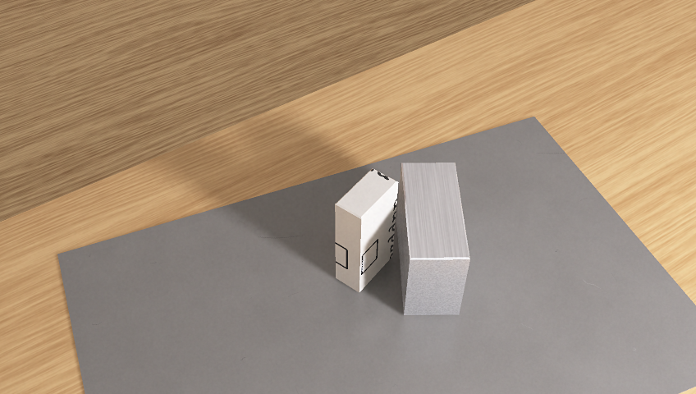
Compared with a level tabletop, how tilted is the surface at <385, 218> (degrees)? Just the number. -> 90
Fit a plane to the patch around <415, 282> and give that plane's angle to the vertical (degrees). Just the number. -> 0
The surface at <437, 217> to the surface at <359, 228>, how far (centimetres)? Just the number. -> 4.5
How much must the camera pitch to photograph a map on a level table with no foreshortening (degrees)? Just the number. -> 42
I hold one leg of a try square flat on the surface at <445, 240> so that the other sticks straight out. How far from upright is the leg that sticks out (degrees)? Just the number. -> 0
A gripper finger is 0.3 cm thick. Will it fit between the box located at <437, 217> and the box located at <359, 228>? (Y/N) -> Y.
